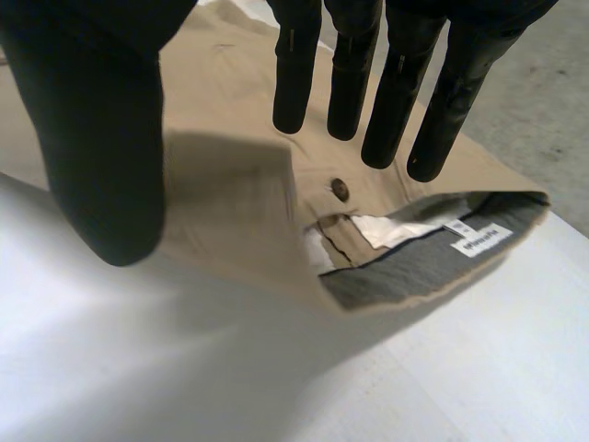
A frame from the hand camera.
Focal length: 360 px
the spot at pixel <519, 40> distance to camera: 57.6 cm
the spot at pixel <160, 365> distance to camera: 14.2 cm
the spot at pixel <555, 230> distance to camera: 50.8 cm
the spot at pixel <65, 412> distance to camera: 11.7 cm
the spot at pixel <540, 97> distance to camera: 57.1 cm
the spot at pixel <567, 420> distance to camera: 21.6 cm
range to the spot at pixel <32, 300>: 13.8 cm
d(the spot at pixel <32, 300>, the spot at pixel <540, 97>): 69.5 cm
